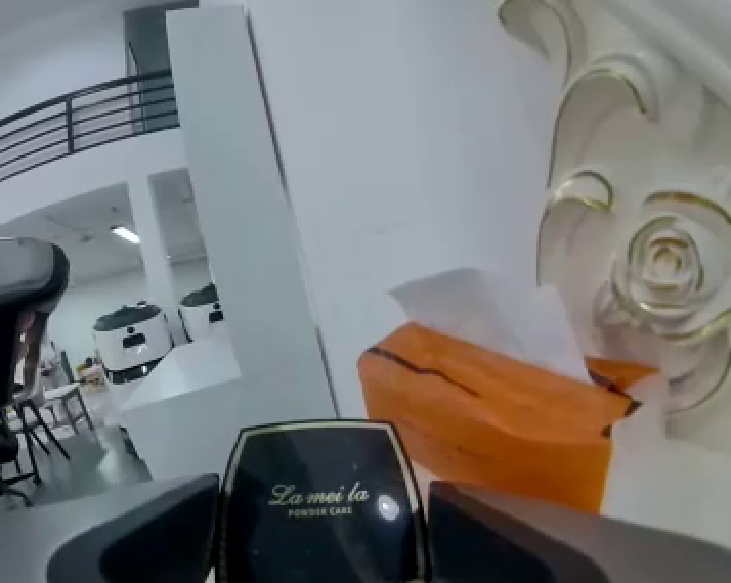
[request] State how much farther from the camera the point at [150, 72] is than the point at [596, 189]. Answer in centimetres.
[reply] 246.6cm.
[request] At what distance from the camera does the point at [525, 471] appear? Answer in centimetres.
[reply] 10.2cm.
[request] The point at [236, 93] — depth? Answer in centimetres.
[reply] 73.8cm.
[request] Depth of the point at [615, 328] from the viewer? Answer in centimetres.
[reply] 14.7cm.
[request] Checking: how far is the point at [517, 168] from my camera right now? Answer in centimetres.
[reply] 19.0cm.
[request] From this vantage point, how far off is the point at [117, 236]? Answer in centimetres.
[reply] 344.8cm.
